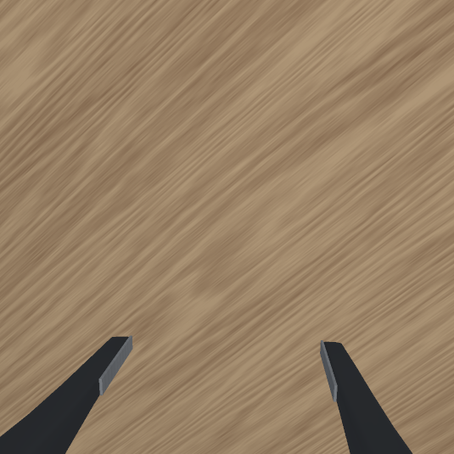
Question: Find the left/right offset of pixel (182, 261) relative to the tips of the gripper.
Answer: 0.029m left.

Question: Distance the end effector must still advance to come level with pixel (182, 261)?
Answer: Estimated 0.086m.

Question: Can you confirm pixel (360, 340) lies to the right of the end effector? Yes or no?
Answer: yes

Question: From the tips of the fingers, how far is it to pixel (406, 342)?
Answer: I'd put it at 0.123m.

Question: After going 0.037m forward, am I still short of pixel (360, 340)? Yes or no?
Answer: yes

